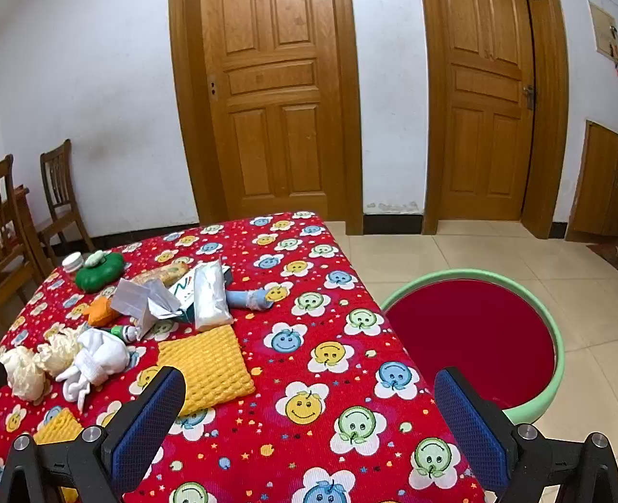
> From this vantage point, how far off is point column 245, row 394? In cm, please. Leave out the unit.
20.2
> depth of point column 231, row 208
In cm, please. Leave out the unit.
192.3
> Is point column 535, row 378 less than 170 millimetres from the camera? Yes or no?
no
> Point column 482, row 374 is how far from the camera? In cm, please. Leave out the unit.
39.3
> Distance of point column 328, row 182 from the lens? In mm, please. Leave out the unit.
1788
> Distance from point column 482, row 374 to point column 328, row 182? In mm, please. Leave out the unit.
1533
